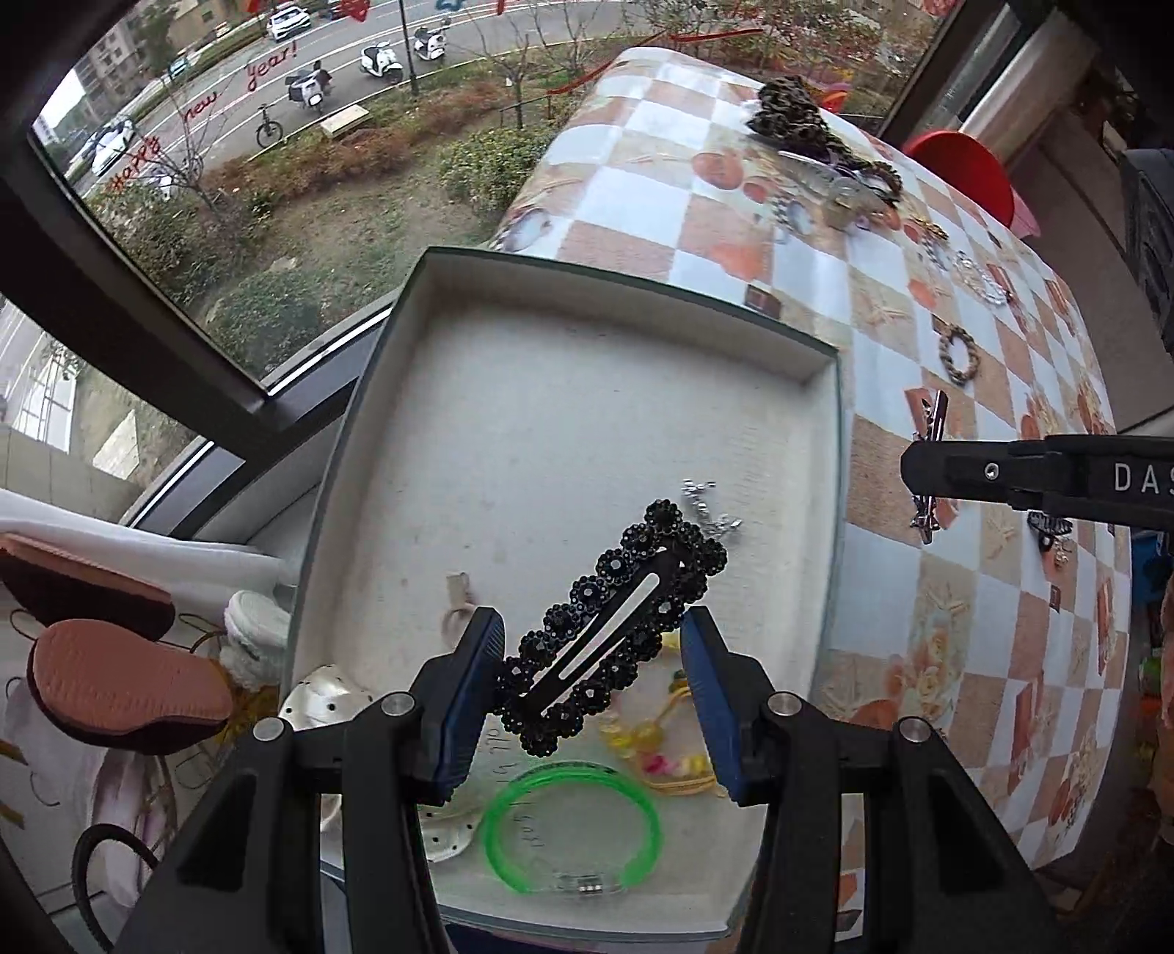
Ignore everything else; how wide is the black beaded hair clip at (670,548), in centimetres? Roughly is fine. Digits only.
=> 3
